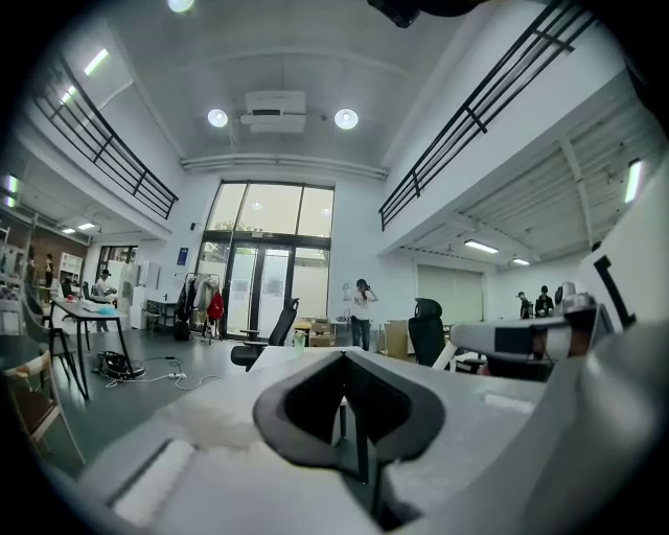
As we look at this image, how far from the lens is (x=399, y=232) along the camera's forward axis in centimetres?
284.1

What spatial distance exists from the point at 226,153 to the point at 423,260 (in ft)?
19.422

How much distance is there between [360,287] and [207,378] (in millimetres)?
2868

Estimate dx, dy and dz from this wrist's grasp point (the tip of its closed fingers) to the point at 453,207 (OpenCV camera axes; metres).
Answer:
(1.511, -0.891, 1.629)

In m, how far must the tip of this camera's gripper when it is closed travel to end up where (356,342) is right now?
2.731

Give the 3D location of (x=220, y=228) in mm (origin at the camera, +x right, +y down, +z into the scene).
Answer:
(-2926, -1049, 3317)

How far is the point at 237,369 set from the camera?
2063 millimetres

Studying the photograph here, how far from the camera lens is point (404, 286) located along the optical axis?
3.559m

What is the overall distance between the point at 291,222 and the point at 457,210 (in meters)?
3.415

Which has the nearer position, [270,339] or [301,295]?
[270,339]

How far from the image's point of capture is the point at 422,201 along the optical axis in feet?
7.281

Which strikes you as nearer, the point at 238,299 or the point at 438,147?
the point at 438,147

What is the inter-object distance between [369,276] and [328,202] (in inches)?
85.08

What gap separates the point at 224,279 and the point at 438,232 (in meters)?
4.624

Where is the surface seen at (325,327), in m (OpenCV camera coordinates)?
(-0.237, 1.081, 2.879)

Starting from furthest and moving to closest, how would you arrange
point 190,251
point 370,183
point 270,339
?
1. point 370,183
2. point 190,251
3. point 270,339

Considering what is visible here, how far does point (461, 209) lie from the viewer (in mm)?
2053

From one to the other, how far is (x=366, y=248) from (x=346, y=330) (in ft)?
6.087

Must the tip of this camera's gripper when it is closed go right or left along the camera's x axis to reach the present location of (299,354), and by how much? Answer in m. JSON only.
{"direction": "left", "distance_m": 0.250}

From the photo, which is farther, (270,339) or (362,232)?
(362,232)

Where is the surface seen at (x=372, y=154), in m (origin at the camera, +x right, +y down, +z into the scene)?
(0.909, -3.082, 3.572)

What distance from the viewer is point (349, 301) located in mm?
3286

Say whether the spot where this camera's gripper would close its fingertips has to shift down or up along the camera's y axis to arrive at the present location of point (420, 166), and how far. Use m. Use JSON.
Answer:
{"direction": "up", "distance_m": 1.850}

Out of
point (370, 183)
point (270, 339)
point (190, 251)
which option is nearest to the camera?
point (270, 339)

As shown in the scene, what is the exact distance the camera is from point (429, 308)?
102.5 cm

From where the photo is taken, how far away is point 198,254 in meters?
3.047

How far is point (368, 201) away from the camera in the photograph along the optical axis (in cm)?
377.8
